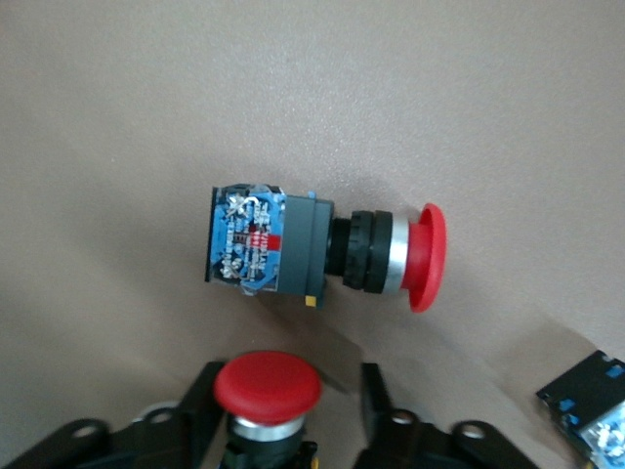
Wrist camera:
Give an estimate of the distance between the spot at (587, 181) and the spot at (572, 407).
[A] 6 centimeters
[B] 9 centimeters
=> [B]
Give an estimate of the distance between the spot at (418, 334) and the spot at (169, 269).
[A] 18 centimeters
[B] 11 centimeters
=> [B]
Give an estimate of the distance between the spot at (430, 255) and the spot at (567, 130).
[A] 14 centimeters
[B] 8 centimeters
=> [B]
